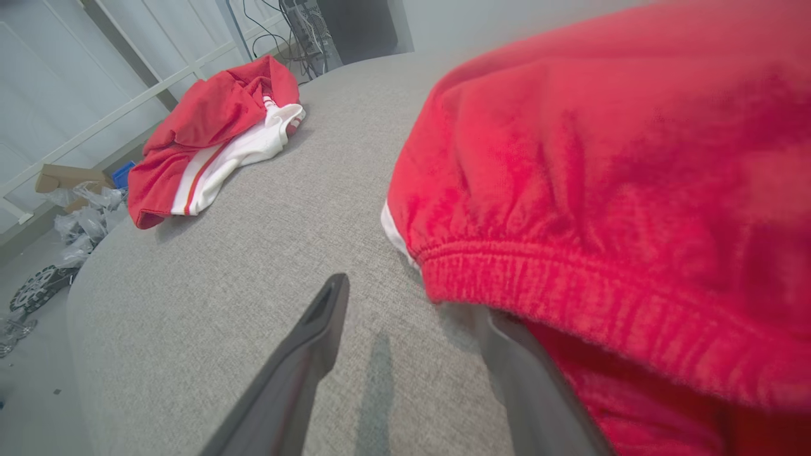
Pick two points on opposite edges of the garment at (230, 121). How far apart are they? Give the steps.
Physical size ≈ 17.8 cm
Endpoints: (128, 199), (292, 75)
Size in the image = √((292 − 128)² + (199 − 75)²) = 206 px
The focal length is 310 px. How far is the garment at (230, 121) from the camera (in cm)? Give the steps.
Distance from the camera = focal length × physical size / size in the image = 310 × 17.8 / 206 = 26.8 cm
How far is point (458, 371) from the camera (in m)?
0.104
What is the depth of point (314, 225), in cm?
18.1
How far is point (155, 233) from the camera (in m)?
0.262
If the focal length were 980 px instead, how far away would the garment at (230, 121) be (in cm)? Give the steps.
Distance from the camera = focal length × physical size / size in the image = 980 × 17.8 / 206 = 84.7 cm
